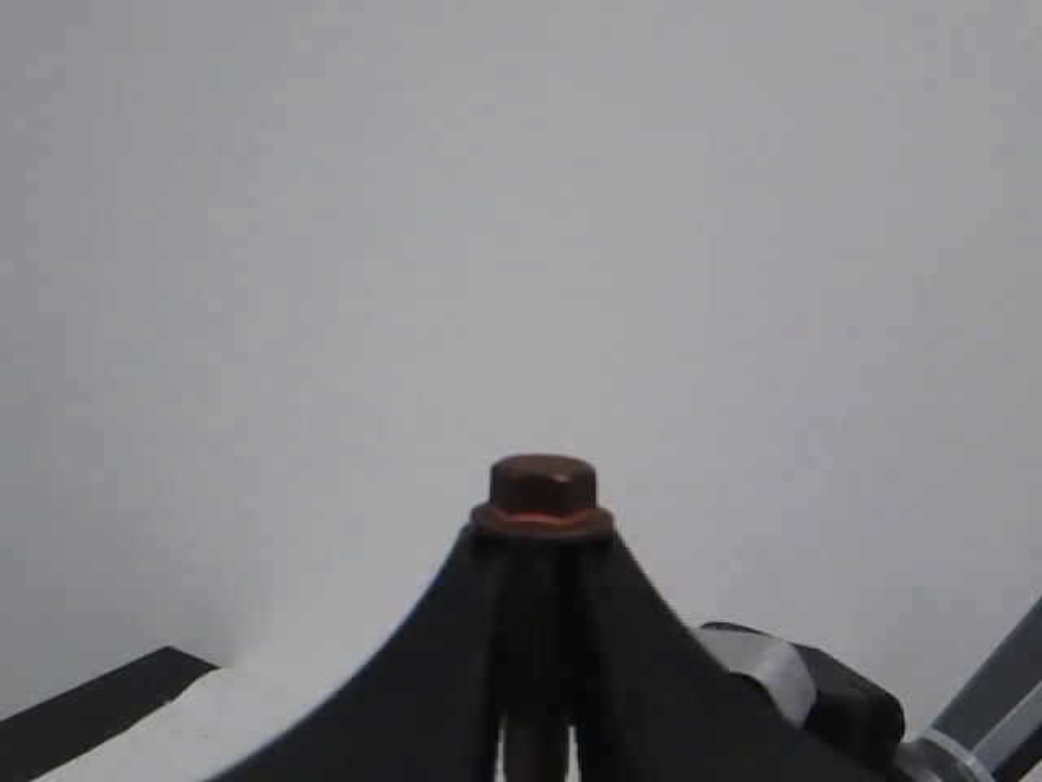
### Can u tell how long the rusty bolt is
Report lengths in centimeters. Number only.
1.5

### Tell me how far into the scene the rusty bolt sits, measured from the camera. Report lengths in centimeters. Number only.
10.8

